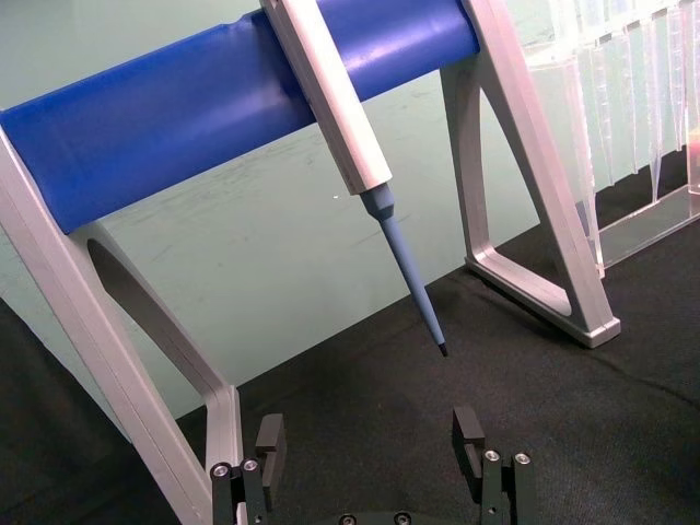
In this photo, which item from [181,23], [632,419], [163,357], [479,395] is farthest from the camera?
[163,357]

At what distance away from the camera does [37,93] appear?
530 millimetres

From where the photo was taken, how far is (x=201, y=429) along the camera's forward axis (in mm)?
379

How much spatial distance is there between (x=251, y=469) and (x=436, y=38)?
0.794 feet

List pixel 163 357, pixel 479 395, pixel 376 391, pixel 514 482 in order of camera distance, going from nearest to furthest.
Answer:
pixel 514 482
pixel 479 395
pixel 376 391
pixel 163 357

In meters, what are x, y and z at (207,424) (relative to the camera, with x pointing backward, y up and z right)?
(-0.370, -0.146, -0.125)

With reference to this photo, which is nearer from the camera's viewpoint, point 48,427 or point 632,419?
point 632,419

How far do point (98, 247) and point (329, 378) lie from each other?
210 millimetres

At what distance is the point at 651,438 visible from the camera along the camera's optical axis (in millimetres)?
237

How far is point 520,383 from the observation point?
0.298 metres

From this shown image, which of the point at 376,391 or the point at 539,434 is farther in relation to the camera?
the point at 376,391

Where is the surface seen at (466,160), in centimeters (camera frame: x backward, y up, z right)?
(-36.5, 8.1, 9.7)

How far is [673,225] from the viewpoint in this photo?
0.375 metres

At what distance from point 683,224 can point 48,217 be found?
47.7cm

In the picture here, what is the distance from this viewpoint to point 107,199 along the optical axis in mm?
236

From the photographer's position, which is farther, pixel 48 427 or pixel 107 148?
pixel 48 427

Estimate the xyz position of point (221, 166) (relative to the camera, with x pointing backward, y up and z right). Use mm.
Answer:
(-628, 130, -190)

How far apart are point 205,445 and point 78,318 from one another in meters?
0.180

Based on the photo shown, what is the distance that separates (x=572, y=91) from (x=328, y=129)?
0.665ft

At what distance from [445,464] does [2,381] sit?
585 millimetres

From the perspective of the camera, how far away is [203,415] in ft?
1.293

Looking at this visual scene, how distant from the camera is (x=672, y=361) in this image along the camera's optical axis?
0.893ft

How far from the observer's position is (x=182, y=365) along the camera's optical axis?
1.181ft
